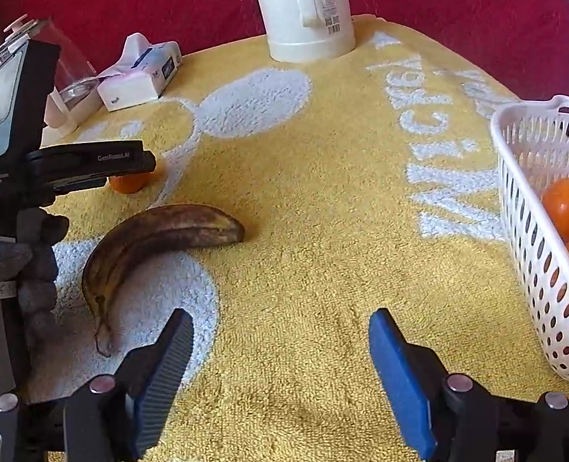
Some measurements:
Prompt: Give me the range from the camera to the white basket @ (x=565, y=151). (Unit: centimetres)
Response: approx. 16.3 centimetres

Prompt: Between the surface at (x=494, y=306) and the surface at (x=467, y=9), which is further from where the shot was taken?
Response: the surface at (x=467, y=9)

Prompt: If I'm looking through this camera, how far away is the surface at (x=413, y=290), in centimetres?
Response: approx. 17.7 centimetres

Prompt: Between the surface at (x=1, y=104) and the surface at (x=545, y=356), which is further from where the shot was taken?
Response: the surface at (x=1, y=104)

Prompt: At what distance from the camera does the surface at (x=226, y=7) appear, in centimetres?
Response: approx. 71.6 centimetres

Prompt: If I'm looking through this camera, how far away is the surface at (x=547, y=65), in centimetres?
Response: approx. 72.1 centimetres

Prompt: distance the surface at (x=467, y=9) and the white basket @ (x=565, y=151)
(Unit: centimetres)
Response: approx. 79.8 centimetres

